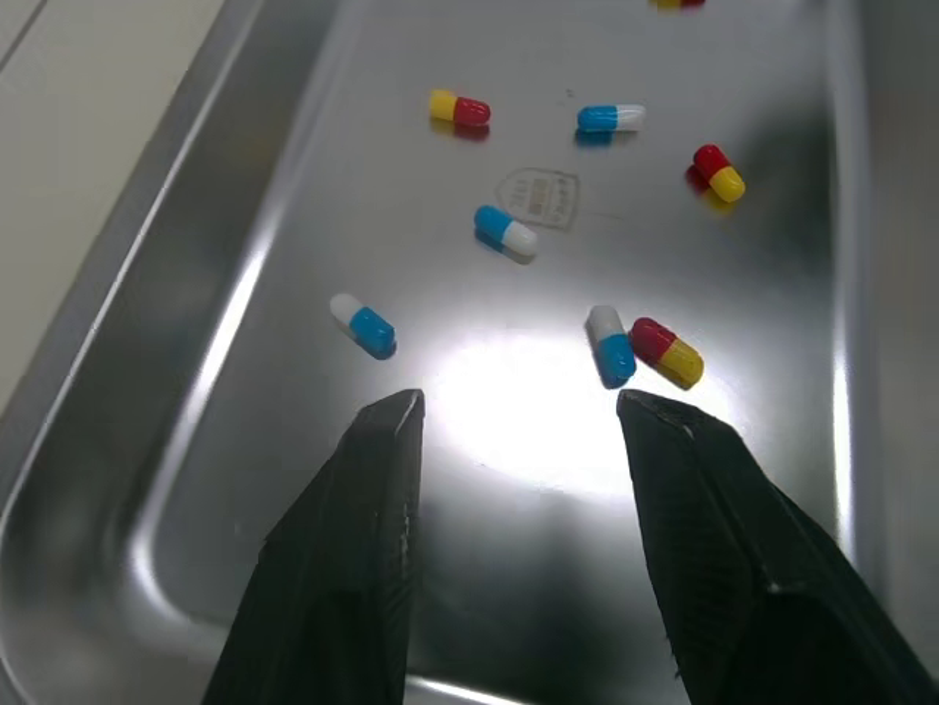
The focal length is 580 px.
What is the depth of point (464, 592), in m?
0.124
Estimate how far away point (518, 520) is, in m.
0.129
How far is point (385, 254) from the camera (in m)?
0.159
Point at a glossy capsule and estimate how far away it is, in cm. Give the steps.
Position in the image: (660, 348)
Opposite edges: (633, 329), (701, 378)
Size in the image = sqrt((701 - 633)^2 + (378 - 329)^2) = 84 px
Real size: about 2.0 cm
Distance = focal length * real size / size in the image = 580 * 2.0 / 84 = 13.8 cm
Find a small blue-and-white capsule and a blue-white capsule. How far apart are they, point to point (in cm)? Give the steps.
Small blue-and-white capsule: pixel (506, 234), depth: about 15.5 cm
Blue-white capsule: pixel (360, 322), depth: about 14.5 cm
Gap in the image plane: about 4.4 cm
Depth gap = 15.5 - 14.5 = 1.0 cm
Total distance = sqrt(gap in the image plane^2 + depth gap^2) = sqrt(4.4^2 + 1.0^2) = 4.5 cm
